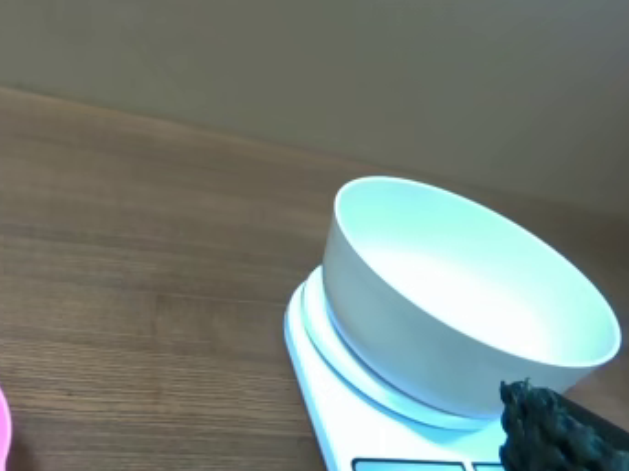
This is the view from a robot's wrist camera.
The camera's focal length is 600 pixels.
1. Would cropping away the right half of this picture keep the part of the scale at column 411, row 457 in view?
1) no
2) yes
1
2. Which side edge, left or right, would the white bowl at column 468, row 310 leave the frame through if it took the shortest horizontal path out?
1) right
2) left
1
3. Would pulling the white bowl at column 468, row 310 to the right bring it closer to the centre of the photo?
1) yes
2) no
2
